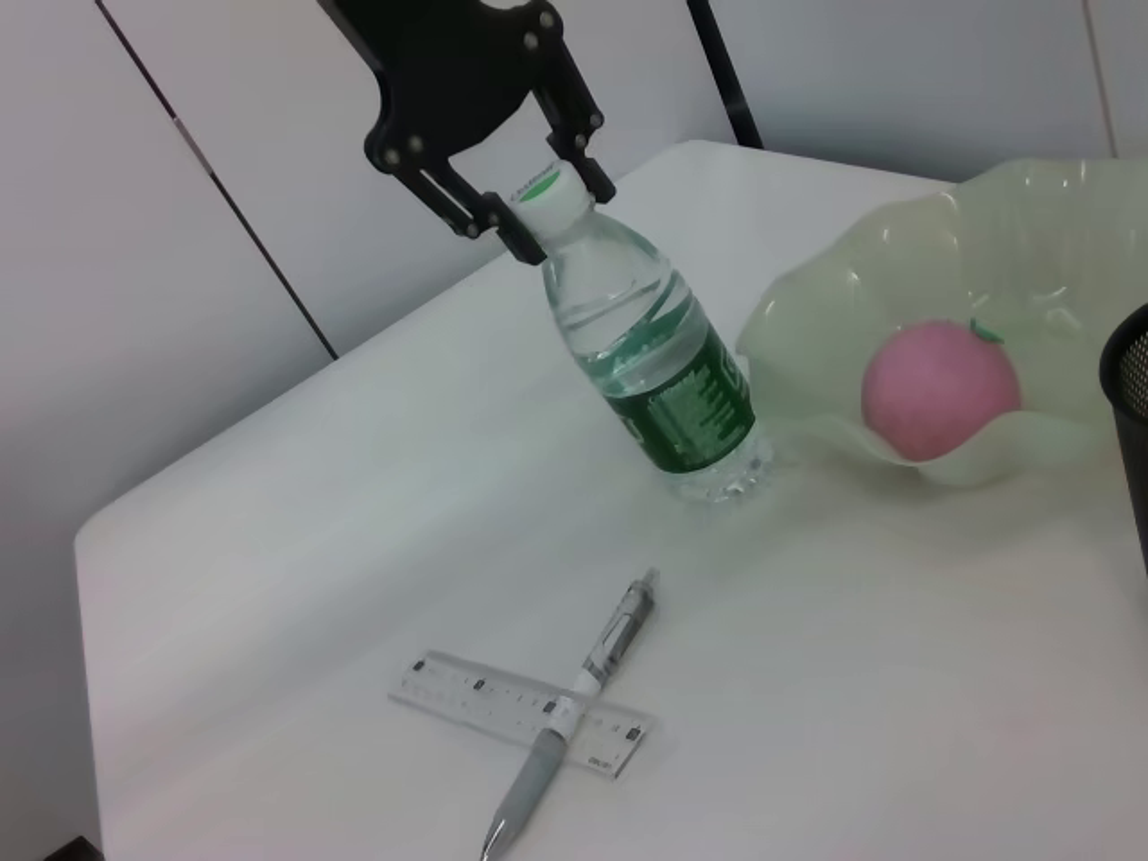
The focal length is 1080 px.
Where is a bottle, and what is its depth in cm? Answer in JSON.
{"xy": [632, 321], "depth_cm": 45.5}
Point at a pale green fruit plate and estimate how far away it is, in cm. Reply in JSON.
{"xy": [1030, 252], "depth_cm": 53.4}
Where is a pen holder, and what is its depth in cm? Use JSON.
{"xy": [1114, 375], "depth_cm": 32.8}
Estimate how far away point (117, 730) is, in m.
0.58
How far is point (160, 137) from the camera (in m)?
0.78
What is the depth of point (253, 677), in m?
0.57
